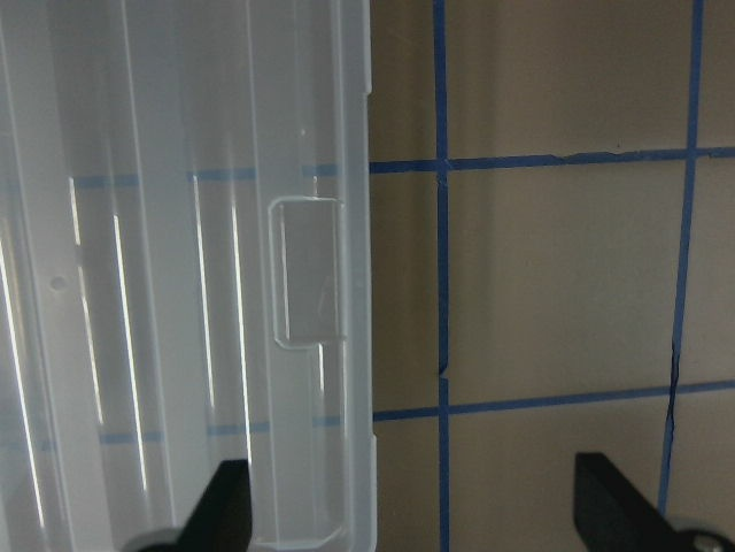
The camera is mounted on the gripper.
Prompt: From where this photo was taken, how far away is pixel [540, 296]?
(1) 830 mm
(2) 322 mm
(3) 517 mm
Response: (3) 517 mm

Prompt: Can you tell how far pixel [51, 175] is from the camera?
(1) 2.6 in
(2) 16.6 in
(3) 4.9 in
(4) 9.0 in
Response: (2) 16.6 in

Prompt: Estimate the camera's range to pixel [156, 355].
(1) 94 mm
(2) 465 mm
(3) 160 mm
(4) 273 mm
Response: (2) 465 mm

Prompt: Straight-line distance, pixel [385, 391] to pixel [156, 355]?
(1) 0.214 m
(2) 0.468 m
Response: (1) 0.214 m

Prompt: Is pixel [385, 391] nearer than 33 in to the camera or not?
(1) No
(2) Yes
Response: (2) Yes

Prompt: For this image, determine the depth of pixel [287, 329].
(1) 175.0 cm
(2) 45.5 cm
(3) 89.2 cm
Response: (2) 45.5 cm

